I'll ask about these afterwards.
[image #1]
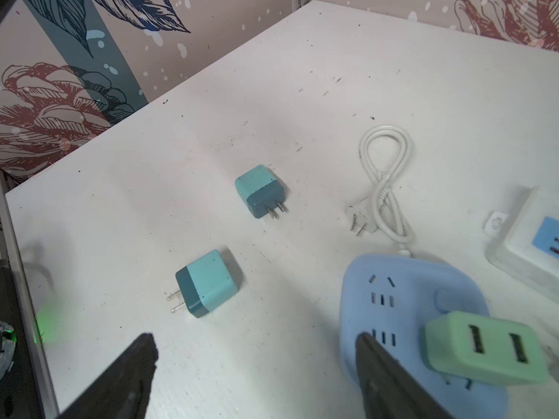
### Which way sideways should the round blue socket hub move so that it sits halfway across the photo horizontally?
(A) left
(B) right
A

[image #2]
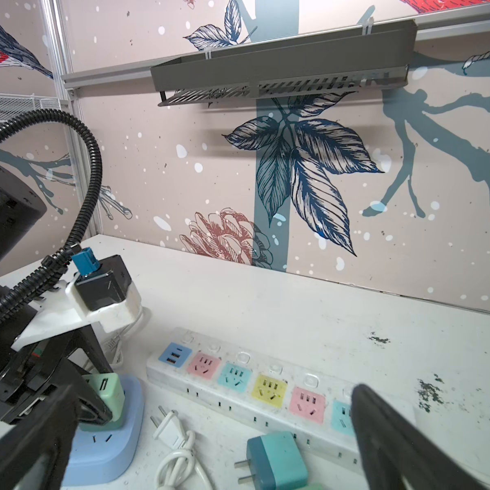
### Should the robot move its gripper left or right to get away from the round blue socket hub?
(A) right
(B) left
A

